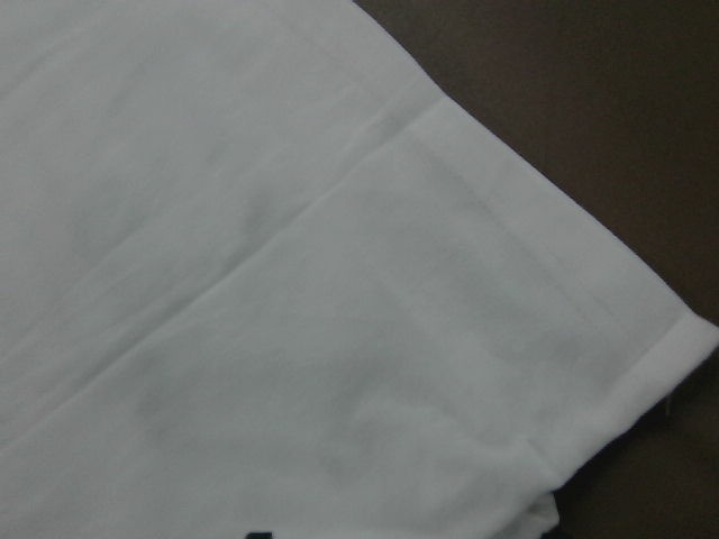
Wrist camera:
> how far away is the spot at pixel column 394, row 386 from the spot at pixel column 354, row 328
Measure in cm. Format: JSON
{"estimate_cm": 2.5}
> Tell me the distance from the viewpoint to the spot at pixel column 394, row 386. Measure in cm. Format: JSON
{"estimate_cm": 17.5}
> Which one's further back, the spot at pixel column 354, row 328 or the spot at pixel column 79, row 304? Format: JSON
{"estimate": "spot at pixel column 79, row 304"}
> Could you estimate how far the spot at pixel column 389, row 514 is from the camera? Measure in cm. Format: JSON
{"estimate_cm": 16.5}
